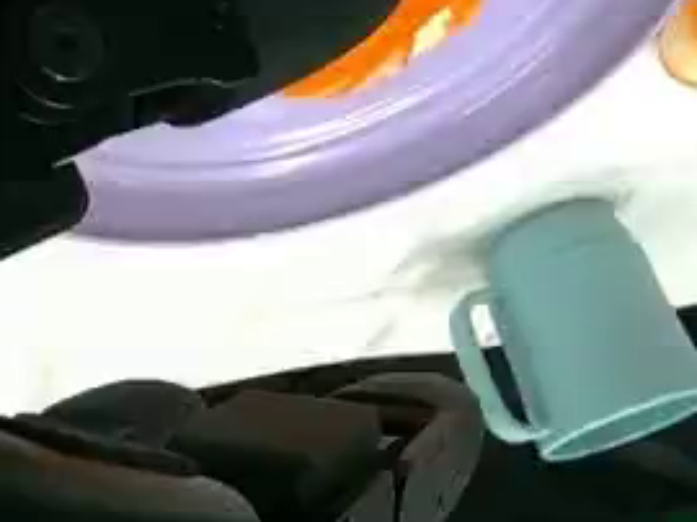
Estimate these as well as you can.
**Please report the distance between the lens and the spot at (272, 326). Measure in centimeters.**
47 cm

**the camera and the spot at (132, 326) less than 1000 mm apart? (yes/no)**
Yes

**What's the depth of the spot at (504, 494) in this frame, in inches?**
37 in

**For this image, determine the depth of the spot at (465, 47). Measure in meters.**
0.29 m

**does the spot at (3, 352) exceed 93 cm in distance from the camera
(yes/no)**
No

